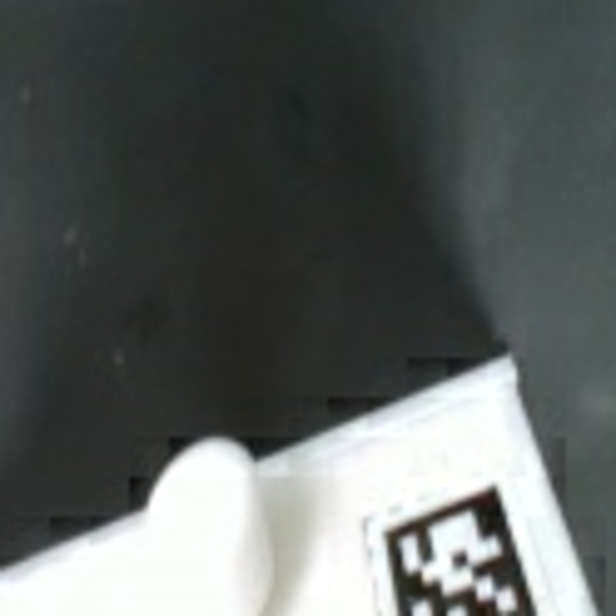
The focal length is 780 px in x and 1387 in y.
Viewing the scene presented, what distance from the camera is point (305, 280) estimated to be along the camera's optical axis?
5.63 inches

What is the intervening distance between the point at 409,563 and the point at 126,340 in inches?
2.20

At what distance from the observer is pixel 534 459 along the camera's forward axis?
0.13 meters

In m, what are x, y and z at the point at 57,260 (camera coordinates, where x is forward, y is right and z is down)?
(0.138, -0.044, -0.005)

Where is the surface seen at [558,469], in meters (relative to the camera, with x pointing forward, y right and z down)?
(0.159, 0.051, 0.018)

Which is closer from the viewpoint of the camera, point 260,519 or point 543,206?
point 260,519

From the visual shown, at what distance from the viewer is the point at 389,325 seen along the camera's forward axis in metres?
0.15

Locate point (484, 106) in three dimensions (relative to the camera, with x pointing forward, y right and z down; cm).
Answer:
(13.8, 3.0, -1.9)

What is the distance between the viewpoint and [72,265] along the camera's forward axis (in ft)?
0.45

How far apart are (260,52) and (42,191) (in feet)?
0.13

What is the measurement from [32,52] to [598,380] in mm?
109

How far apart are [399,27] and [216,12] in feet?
0.10

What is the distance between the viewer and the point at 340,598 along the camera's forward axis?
0.13 m

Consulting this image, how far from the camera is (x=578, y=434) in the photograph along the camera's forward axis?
0.16 metres

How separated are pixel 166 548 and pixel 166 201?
3.7cm

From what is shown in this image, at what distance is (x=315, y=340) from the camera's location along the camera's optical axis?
0.15 metres

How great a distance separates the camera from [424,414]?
0.482 feet

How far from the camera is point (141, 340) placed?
14.3 centimetres

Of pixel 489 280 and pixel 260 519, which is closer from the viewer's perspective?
pixel 260 519

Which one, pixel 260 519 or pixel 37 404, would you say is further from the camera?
pixel 37 404
